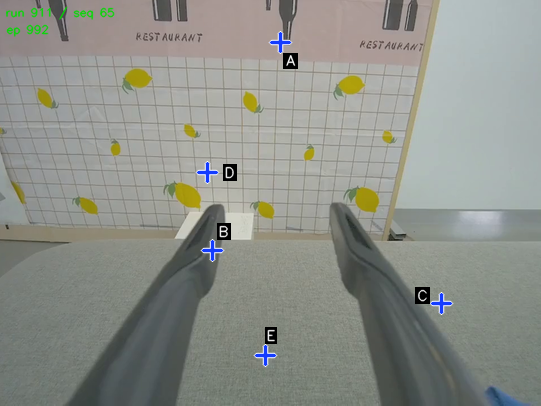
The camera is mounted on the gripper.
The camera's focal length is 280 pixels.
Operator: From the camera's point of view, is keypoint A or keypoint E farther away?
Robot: keypoint A
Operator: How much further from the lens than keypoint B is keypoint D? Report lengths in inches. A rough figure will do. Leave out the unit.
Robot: 31
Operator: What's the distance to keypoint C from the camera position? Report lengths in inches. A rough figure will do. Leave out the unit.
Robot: 12
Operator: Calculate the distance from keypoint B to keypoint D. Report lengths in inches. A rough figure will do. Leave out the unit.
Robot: 32
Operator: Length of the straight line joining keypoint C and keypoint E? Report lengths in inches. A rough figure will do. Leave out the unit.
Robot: 8
